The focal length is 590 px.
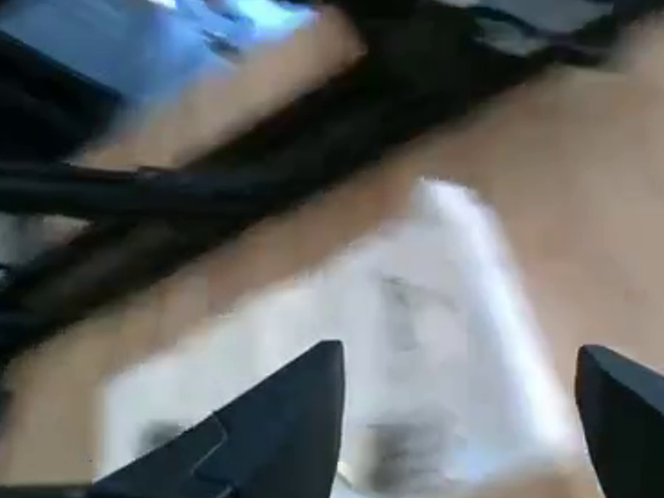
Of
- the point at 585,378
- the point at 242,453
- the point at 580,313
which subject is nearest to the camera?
the point at 242,453

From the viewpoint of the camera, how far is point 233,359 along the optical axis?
29.8cm

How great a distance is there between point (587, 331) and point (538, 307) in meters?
0.022

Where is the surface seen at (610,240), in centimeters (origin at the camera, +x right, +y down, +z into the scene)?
(10.8, -0.3, 21.6)

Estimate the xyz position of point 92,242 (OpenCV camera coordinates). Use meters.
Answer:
(-0.154, -0.004, 0.405)

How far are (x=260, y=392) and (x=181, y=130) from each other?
0.401 metres

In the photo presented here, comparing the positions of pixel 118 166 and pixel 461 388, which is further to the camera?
pixel 118 166

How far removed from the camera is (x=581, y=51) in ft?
0.841

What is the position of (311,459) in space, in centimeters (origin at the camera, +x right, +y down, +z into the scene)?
(-0.3, 2.9, 8.2)

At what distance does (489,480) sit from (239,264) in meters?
0.191

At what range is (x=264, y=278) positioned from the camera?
0.320m

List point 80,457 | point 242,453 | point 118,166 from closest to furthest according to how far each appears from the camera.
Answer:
point 242,453 < point 80,457 < point 118,166

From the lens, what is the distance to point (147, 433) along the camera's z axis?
311mm

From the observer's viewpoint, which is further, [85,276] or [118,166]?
[118,166]

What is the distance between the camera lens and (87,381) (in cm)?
36.6

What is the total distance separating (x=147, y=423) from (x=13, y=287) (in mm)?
177

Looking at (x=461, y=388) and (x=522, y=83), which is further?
(x=522, y=83)

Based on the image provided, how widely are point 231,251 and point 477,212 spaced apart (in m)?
0.154

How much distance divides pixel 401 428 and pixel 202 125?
0.954 feet

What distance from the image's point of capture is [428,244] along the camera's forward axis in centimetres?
24.9

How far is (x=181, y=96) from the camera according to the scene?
0.484 m

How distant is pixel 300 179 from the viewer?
1.072 feet

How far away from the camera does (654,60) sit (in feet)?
0.803
